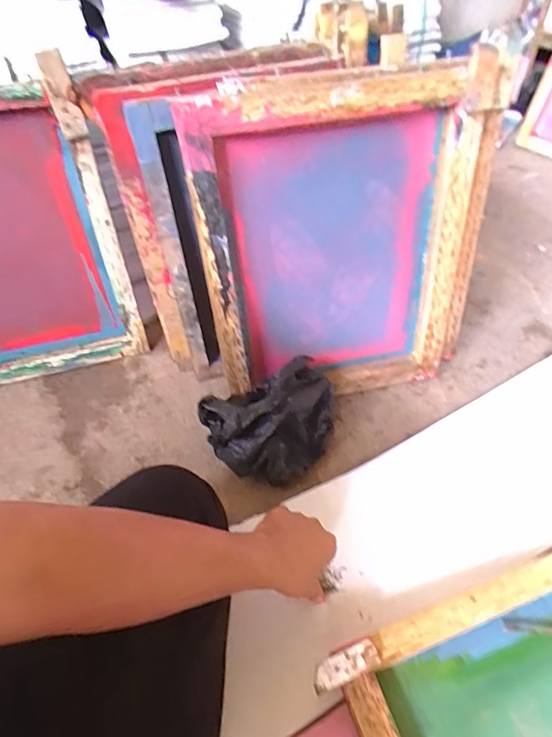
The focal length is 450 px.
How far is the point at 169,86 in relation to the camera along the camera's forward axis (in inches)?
21.72

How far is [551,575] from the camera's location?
1.811ft

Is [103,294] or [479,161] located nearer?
[479,161]

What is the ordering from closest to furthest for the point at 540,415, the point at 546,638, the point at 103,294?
the point at 546,638
the point at 540,415
the point at 103,294

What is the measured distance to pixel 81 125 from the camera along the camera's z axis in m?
0.647

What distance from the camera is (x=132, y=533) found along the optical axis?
0.377 metres

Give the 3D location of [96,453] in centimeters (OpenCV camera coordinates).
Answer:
(-29.5, 14.0, 74.7)

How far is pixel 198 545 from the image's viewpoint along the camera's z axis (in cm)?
42.4

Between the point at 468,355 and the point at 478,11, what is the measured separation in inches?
44.05

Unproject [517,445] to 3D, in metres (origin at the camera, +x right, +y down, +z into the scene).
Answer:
(0.379, 0.120, 0.714)

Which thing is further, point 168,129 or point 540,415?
point 540,415

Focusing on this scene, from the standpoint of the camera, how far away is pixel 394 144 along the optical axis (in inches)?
22.00

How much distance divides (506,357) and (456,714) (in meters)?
0.574

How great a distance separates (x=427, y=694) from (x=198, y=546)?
12.67 inches

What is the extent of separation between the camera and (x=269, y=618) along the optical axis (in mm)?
565

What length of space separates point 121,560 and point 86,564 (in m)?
0.029

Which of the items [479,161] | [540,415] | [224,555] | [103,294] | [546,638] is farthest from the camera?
[103,294]

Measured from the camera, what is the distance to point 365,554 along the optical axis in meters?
0.616

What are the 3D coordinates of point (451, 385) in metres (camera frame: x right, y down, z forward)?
(0.311, 0.031, 0.808)

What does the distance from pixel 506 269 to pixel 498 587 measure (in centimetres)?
69.6

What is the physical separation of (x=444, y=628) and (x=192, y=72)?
0.728m

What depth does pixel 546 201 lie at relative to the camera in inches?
44.64

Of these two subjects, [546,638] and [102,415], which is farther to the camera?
[102,415]
